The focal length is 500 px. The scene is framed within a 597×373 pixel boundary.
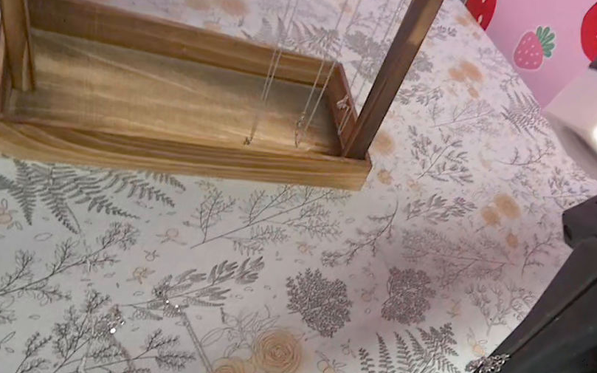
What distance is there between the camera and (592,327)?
0.155m

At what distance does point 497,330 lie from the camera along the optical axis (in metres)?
0.459

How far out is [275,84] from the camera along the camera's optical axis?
0.595m

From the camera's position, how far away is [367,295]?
1.477 feet

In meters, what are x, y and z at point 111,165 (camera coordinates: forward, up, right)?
(0.469, 0.013, -0.144)

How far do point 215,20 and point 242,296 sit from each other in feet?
1.115

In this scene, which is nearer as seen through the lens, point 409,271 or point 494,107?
point 409,271

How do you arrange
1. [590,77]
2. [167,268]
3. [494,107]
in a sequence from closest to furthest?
[590,77], [167,268], [494,107]

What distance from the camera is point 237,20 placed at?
65.1 centimetres

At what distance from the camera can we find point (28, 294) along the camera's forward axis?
1.286 ft

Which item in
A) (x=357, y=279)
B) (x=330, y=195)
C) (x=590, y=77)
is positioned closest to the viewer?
(x=590, y=77)

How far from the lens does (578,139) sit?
14.0cm

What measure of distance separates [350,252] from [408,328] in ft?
0.290

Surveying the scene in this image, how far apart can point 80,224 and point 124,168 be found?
0.197 ft

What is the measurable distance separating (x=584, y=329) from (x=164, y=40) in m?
0.493

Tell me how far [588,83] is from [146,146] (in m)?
0.390

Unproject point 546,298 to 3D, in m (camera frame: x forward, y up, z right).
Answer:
(0.179, -0.042, 0.099)

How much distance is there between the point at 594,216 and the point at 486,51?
68.5 centimetres

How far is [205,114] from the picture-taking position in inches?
21.13

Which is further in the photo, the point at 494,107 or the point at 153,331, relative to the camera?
the point at 494,107

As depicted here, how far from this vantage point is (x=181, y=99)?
540mm

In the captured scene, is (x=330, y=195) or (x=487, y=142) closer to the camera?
(x=330, y=195)

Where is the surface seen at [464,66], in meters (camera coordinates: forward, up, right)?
(0.761, 0.177, 0.261)
